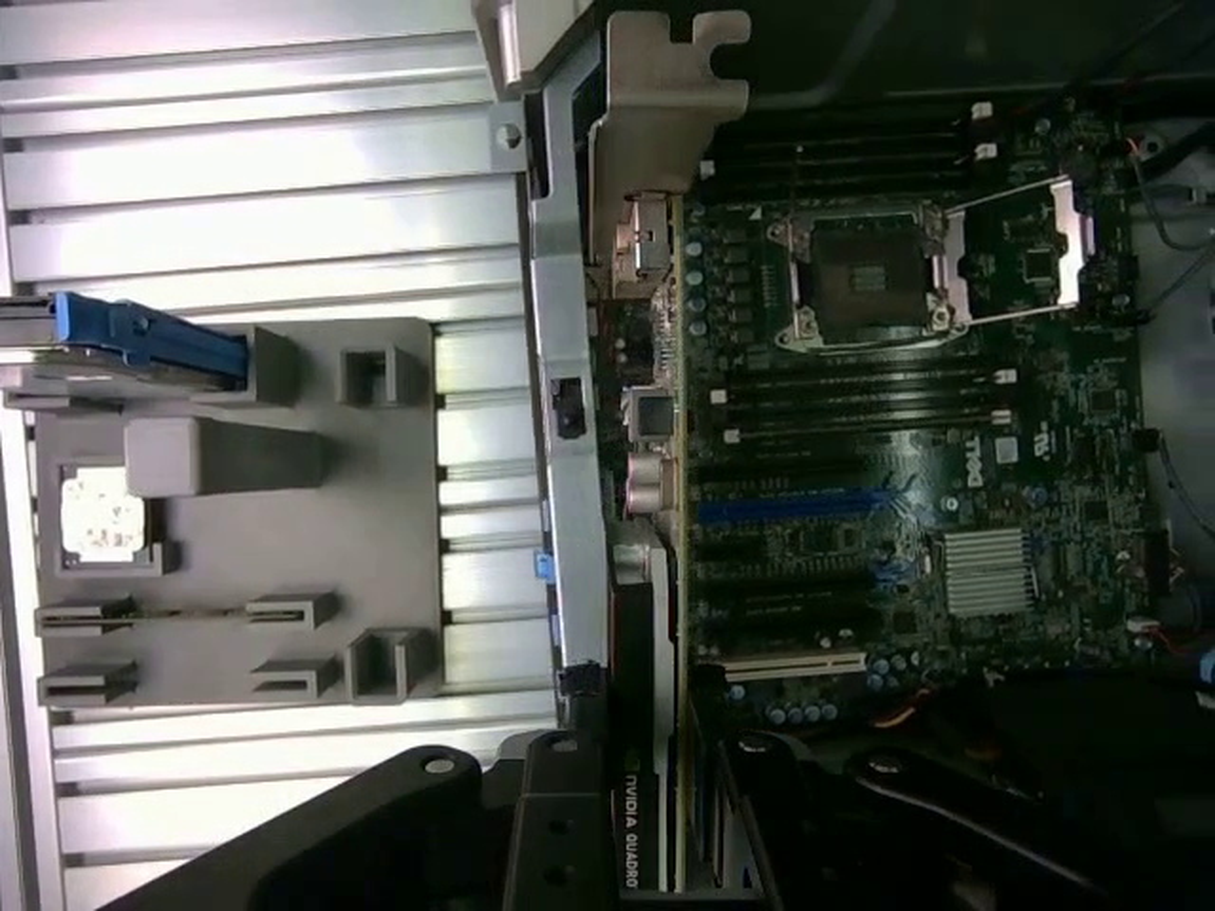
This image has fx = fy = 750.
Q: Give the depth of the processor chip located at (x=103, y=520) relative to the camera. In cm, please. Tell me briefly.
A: The z-distance from the camera to the processor chip located at (x=103, y=520) is 39.2 centimeters.
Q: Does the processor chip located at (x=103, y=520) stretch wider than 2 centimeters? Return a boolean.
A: true
